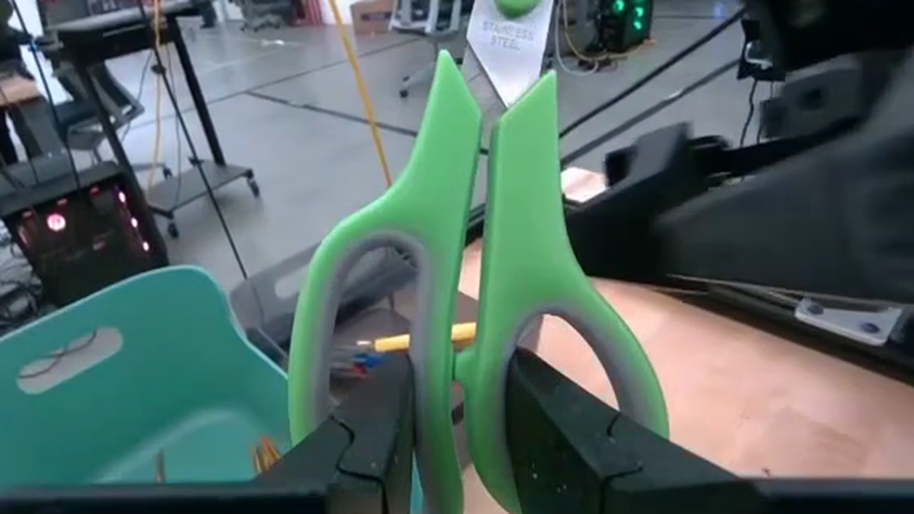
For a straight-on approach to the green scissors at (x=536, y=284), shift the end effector 15 mm right and 21 mm up.
